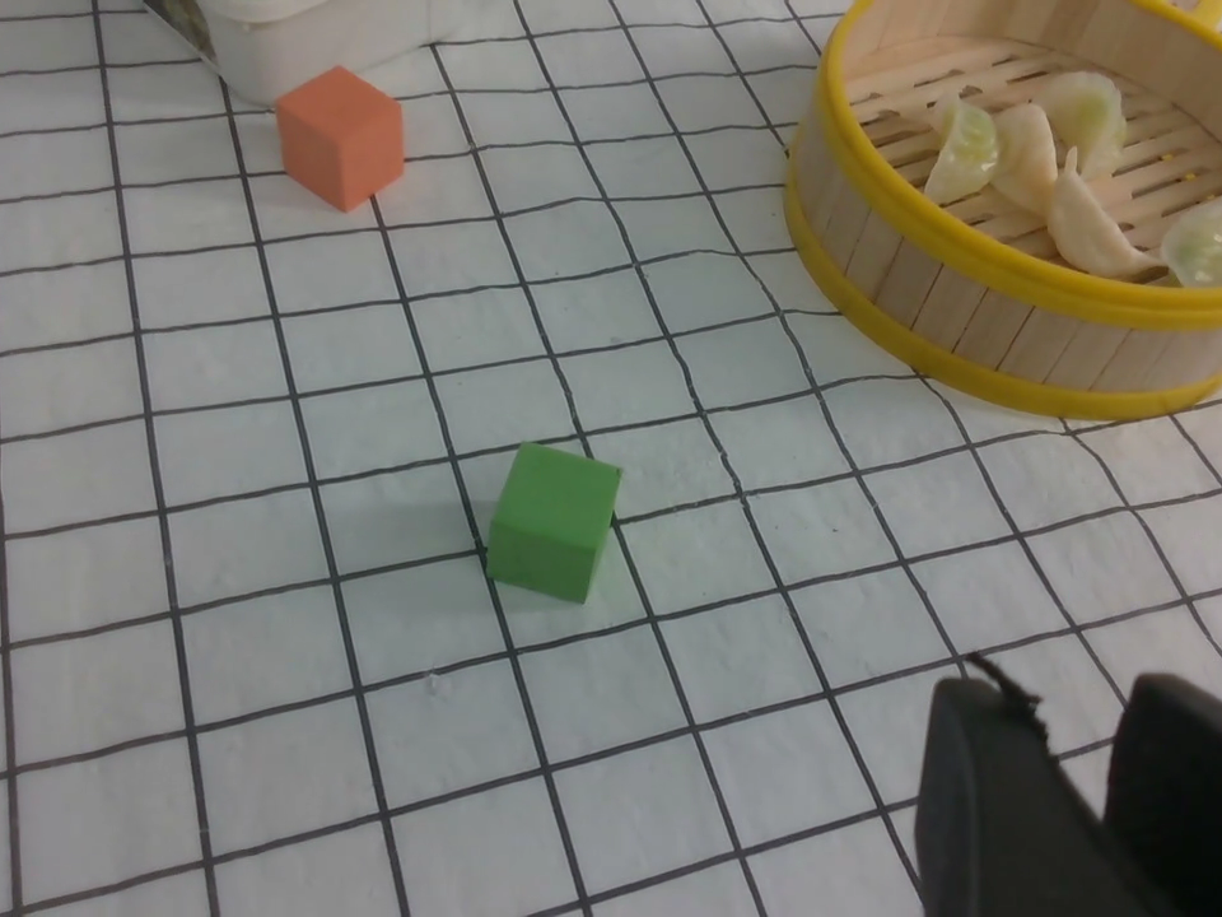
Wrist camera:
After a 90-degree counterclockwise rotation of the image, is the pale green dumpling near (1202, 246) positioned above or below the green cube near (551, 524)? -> above
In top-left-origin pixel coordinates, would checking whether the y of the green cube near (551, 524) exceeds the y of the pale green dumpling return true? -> yes
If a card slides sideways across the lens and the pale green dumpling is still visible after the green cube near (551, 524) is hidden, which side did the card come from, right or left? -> left
